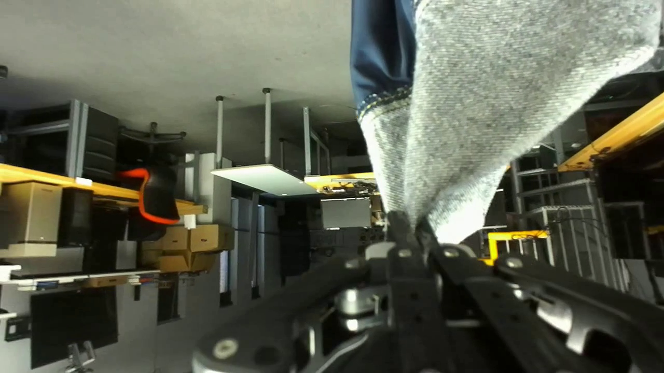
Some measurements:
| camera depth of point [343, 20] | 2.64 meters. |
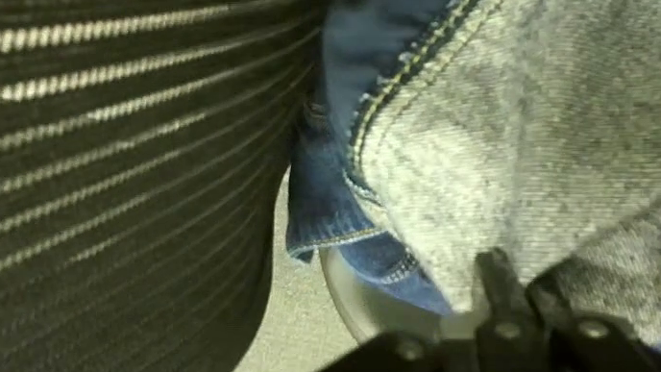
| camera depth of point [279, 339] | 1.12 meters. |
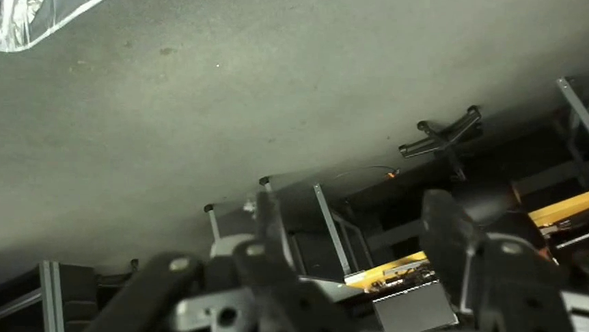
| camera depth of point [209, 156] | 3.19 meters. |
